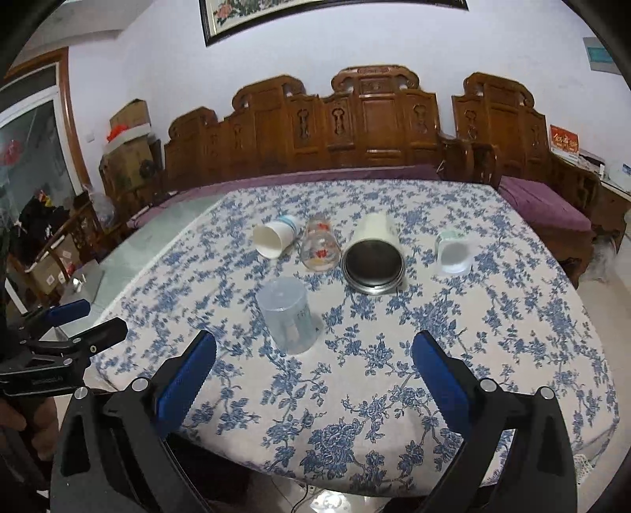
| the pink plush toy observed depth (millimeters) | pink plush toy not visible |
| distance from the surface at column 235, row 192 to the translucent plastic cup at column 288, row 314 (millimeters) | 793 |
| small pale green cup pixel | column 454, row 253 |
